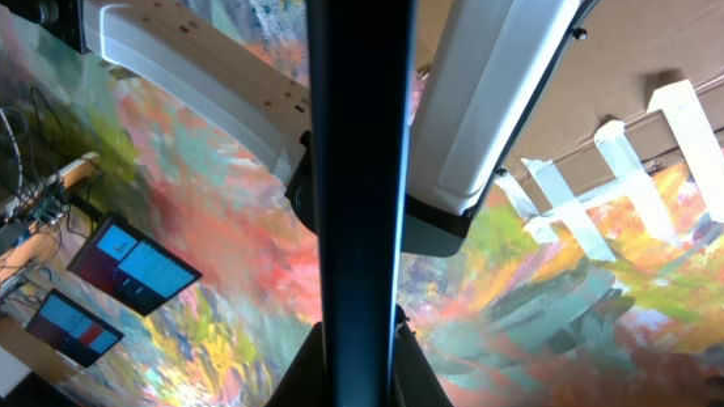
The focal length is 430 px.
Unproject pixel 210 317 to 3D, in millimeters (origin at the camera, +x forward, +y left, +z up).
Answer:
(1812, 654, -489)

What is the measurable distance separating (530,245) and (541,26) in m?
0.885

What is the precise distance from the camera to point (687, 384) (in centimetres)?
109.4

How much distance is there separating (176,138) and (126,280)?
66.4 centimetres

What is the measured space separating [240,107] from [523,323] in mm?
1087

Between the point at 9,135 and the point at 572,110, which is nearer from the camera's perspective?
the point at 572,110

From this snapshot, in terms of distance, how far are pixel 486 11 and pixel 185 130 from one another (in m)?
1.166

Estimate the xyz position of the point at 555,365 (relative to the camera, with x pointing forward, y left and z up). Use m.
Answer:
(1.217, -0.540, -0.453)

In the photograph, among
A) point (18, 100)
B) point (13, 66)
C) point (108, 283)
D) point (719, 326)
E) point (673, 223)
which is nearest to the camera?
point (673, 223)

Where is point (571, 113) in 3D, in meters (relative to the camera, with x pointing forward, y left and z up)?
(0.792, -0.385, 0.167)

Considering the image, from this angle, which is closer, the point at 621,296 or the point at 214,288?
the point at 621,296

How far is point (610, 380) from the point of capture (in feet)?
3.857

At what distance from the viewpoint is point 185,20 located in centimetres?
30.8

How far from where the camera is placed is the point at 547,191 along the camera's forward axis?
0.906m

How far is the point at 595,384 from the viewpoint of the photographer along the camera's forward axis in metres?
1.204

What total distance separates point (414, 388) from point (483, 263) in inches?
42.42

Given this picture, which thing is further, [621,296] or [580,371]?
[580,371]

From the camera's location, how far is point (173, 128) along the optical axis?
1.224 metres

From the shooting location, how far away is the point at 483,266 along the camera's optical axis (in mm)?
1098

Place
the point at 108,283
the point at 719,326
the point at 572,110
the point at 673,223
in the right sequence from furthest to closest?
the point at 108,283 > the point at 719,326 > the point at 673,223 > the point at 572,110

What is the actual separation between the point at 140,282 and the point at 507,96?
1634 millimetres

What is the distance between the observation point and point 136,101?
120.9cm

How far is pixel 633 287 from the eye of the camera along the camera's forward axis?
0.980 meters
